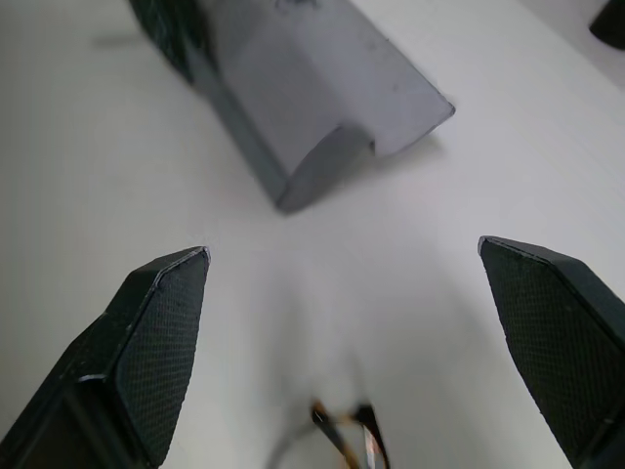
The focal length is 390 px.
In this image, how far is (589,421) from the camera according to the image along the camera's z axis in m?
0.06

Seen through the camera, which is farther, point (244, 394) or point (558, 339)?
point (244, 394)

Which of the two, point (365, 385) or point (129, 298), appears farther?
point (365, 385)

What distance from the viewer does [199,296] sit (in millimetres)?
94

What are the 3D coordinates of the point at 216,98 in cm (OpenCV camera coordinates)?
(-5.5, -8.2, 23.1)

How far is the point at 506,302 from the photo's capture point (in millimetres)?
89

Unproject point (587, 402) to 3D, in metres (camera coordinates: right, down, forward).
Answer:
(0.046, 0.028, 0.062)

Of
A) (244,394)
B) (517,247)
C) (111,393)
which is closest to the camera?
(111,393)

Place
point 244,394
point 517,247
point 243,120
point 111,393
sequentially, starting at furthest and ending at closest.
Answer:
point 243,120 → point 244,394 → point 517,247 → point 111,393

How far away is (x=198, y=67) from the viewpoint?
0.781 feet

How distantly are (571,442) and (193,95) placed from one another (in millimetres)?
241

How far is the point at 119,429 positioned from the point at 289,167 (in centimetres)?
15.9

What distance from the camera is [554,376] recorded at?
0.232 ft

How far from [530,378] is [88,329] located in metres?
0.09

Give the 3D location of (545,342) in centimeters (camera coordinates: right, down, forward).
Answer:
(4.6, 2.1, 7.3)

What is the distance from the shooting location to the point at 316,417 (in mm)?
152

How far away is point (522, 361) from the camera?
8.2cm

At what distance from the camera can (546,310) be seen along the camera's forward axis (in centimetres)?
7.3

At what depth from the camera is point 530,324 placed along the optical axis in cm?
7.9

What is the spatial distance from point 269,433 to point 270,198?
112 mm

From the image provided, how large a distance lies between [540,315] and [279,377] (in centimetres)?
10.9

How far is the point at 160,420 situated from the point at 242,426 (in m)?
0.09

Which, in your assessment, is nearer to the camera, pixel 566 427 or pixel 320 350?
pixel 566 427
